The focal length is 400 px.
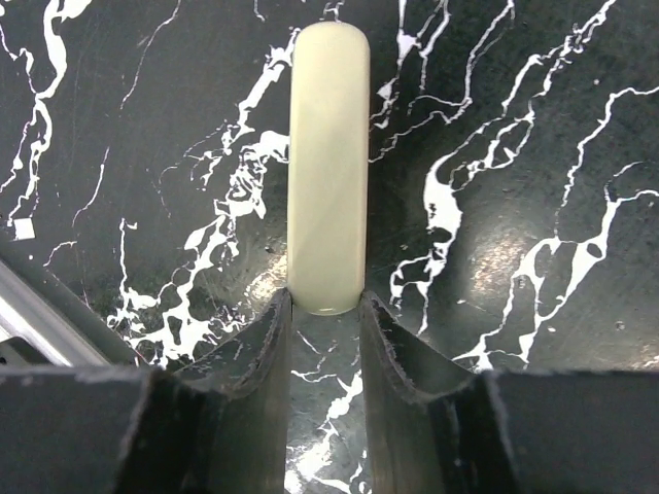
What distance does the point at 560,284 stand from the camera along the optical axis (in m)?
0.170

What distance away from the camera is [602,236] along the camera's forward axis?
0.163 m

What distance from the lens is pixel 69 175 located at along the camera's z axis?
230 mm

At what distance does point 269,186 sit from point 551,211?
12.7 centimetres

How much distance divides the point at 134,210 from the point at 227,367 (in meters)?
0.173

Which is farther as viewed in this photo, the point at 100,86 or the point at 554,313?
the point at 100,86

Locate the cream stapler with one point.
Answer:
(327, 165)

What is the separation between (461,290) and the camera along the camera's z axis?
0.182m

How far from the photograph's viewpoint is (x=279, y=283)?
8.08 inches

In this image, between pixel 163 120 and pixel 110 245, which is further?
pixel 110 245

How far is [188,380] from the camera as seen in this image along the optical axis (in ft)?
0.236

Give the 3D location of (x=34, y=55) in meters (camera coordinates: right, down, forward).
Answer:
(-0.166, -0.109, 0.222)

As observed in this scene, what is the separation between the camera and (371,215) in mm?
187

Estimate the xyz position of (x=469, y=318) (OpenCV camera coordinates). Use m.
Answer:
(0.062, 0.031, 0.183)

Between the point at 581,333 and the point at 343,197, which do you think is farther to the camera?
the point at 581,333

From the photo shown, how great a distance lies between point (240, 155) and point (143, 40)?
78 millimetres

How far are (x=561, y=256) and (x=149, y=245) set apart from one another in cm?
20.6

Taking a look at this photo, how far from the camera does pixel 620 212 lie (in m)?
0.159
